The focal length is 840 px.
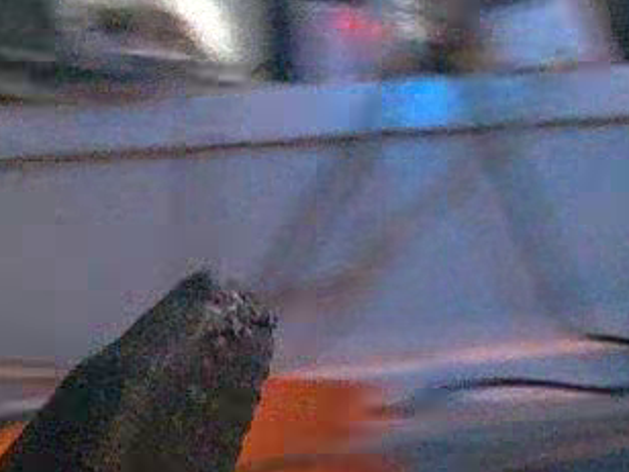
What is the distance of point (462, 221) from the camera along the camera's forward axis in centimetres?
54.6

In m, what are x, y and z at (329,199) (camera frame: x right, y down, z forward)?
(0.011, -0.023, 0.545)

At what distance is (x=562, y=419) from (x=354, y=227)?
190 millimetres

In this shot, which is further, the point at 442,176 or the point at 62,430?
the point at 442,176

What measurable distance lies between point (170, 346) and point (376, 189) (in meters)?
0.466

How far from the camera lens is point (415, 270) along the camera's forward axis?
55.0cm

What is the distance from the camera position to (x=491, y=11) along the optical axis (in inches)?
21.30

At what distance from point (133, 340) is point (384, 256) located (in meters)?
0.469

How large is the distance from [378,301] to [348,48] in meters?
0.180

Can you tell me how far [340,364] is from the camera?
1.833ft

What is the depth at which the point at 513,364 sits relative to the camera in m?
0.556

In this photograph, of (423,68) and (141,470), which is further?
(423,68)

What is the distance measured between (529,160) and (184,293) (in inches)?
18.72

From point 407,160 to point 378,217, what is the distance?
4.2 cm

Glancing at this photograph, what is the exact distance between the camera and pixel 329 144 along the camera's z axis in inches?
21.24

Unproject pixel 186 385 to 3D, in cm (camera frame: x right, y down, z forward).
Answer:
(-1.2, 1.5, 8.4)

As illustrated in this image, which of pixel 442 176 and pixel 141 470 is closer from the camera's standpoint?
pixel 141 470

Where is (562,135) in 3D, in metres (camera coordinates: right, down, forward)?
(0.166, -0.067, 0.540)

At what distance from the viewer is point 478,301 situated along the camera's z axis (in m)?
0.552

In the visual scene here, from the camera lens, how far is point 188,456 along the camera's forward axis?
0.271 ft

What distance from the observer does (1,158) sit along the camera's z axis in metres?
0.542
